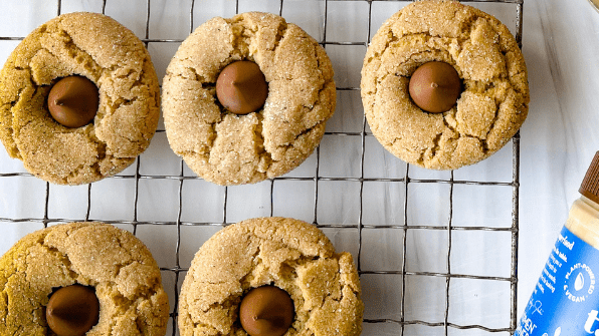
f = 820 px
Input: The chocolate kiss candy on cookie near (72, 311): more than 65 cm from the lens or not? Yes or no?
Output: no
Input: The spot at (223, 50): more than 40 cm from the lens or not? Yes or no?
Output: no
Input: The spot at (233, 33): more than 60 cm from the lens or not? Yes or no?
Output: no
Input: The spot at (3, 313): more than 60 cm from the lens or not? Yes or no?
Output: no
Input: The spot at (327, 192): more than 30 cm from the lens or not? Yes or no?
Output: yes
